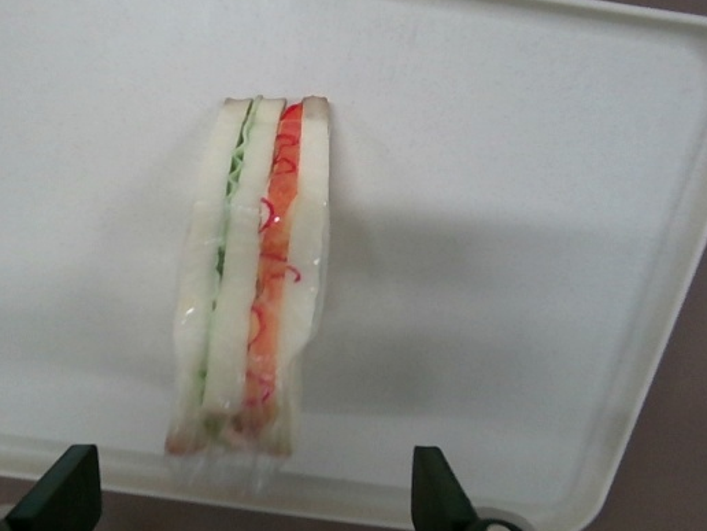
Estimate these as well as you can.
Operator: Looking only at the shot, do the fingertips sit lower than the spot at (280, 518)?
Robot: No.
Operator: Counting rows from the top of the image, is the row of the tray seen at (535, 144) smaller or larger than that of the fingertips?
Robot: Smaller.
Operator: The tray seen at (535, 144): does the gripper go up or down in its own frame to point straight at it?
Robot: Up.
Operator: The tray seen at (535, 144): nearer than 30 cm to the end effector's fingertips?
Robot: Yes.
